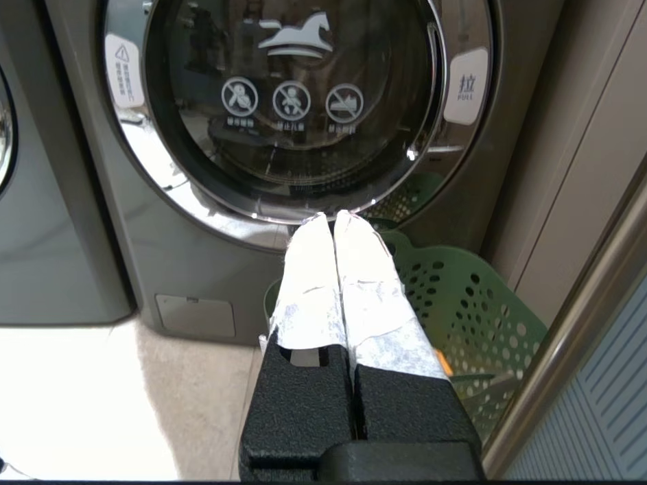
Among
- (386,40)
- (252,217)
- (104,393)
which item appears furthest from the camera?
(104,393)

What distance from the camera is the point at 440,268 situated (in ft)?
2.649

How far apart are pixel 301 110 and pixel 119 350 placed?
2.198 ft

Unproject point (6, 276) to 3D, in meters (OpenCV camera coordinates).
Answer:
(-0.648, 0.070, 0.879)

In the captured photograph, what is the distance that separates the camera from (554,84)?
648mm

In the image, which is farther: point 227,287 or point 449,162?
point 227,287

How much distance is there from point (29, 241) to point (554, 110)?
3.027ft

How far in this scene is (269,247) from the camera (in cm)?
77.7

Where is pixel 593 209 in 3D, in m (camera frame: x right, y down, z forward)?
(0.397, -0.048, 0.686)

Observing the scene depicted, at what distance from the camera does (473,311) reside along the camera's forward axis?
2.649 feet

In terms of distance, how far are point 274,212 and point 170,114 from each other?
0.216 meters

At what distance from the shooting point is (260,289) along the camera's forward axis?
2.808 feet

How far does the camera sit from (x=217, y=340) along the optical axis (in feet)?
3.164

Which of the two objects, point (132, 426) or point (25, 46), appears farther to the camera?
point (132, 426)

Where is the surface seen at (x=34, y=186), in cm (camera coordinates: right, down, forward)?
(-50.3, -9.8, 75.5)

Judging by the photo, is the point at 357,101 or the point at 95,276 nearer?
the point at 357,101

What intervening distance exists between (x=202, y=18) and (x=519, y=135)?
494 mm

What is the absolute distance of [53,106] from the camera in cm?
68.7

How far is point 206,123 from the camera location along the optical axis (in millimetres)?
655

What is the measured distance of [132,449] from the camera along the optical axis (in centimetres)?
79.0

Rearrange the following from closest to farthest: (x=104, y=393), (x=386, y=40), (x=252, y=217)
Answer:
(x=386, y=40), (x=252, y=217), (x=104, y=393)

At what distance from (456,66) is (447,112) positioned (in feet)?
0.205

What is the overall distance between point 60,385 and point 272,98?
0.724m
